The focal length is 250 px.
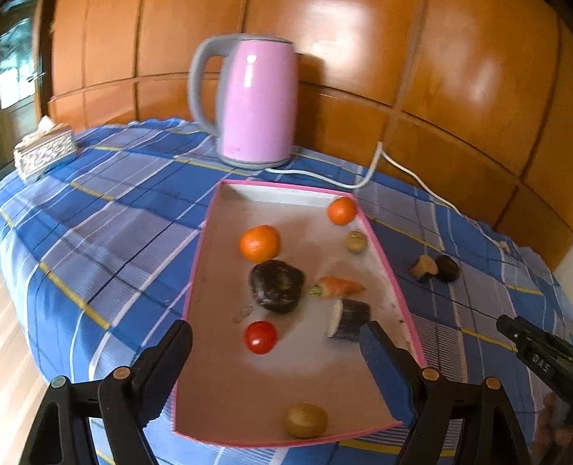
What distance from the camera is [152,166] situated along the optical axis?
1.311 ft

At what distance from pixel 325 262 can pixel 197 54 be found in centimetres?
36.3

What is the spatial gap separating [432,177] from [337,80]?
1.020 ft

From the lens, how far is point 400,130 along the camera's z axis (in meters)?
0.475

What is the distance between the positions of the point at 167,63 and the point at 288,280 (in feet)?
2.319

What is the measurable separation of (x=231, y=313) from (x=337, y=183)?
31.1 centimetres

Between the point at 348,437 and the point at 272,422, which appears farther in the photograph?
the point at 272,422

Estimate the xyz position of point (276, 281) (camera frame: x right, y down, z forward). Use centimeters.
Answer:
(-0.8, 4.1, 19.9)

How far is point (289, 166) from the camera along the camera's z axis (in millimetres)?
453

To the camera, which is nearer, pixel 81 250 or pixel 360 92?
pixel 81 250

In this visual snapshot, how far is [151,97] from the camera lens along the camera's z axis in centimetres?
60.2

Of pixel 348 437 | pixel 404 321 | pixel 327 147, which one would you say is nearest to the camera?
pixel 348 437

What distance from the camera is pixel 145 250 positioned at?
0.237 metres

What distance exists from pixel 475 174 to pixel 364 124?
0.299 metres

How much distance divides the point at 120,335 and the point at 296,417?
0.154 meters

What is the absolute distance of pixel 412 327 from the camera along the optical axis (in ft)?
0.590

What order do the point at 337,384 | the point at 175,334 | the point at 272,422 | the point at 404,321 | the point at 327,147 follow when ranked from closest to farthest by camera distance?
the point at 175,334
the point at 272,422
the point at 337,384
the point at 404,321
the point at 327,147

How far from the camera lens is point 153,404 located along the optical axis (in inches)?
2.21

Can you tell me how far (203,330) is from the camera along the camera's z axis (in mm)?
179

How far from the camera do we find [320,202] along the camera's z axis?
1.128 feet

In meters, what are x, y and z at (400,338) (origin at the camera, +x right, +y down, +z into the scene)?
(0.105, 0.094, 0.190)

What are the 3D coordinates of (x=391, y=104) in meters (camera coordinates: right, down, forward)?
(0.232, -0.287, 0.450)

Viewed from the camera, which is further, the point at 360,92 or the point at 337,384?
the point at 360,92
